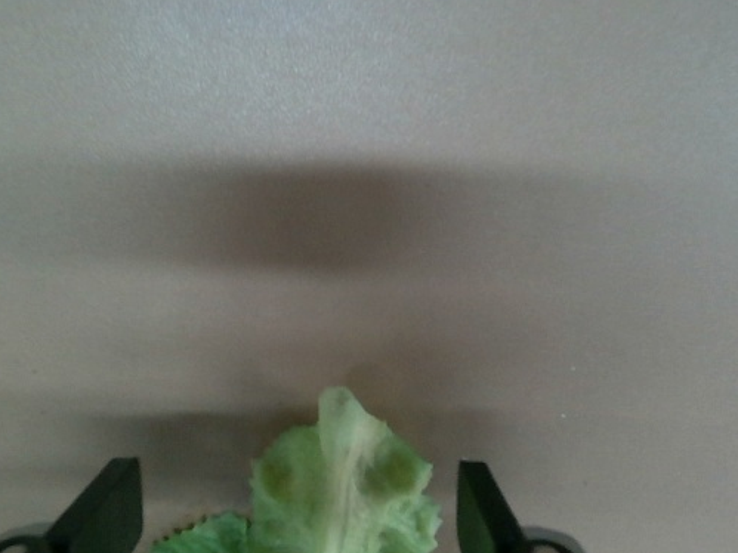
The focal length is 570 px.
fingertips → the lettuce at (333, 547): 2.4 centimeters
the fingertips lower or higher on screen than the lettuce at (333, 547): higher
